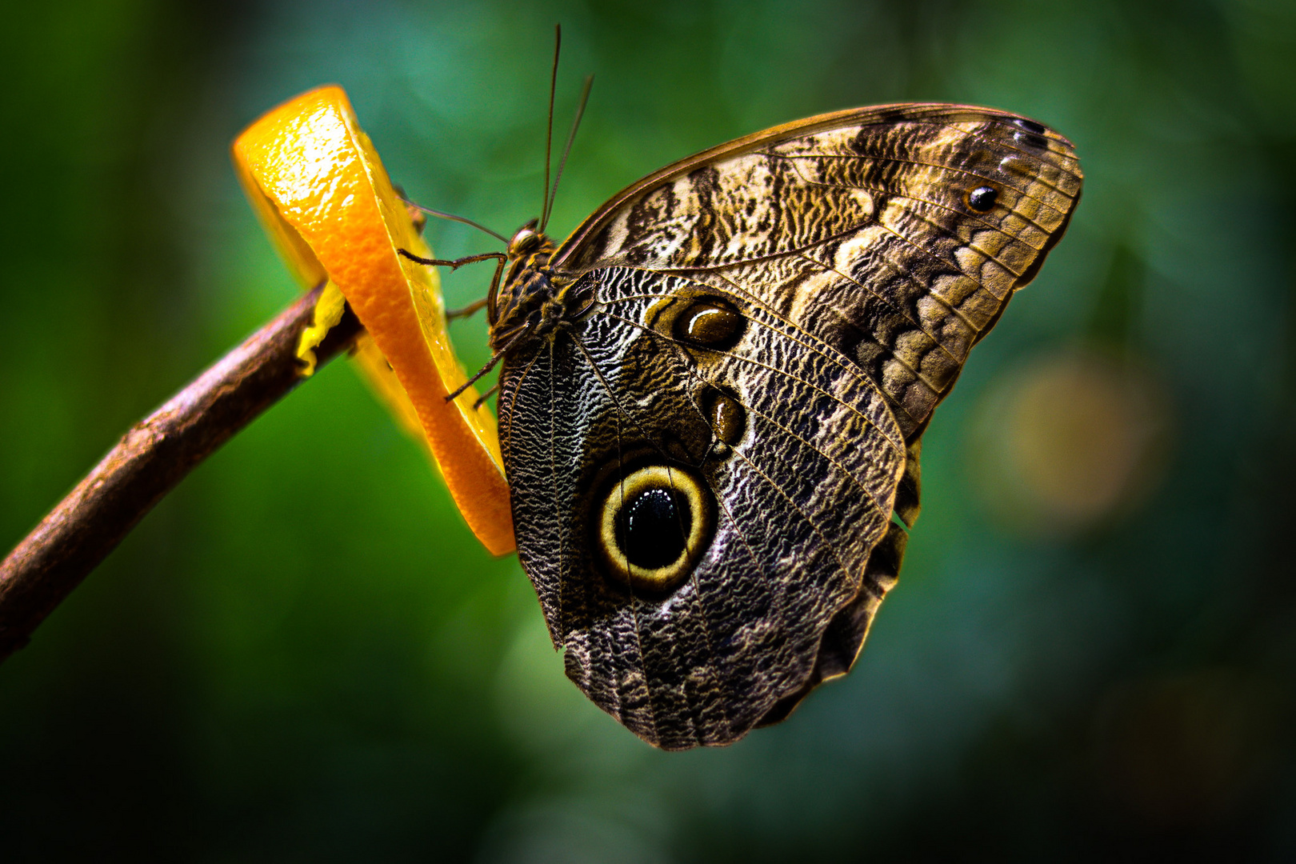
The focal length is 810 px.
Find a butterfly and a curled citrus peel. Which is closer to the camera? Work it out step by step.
Butterfly: at (756, 394), depth ≈ 10.9 cm
Curled citrus peel: at (378, 286), depth ≈ 8.8 cm
Depths: 8.8 < 10.9
Closer to the camera: curled citrus peel
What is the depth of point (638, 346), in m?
0.111
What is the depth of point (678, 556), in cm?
11.0
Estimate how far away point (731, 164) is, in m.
0.107
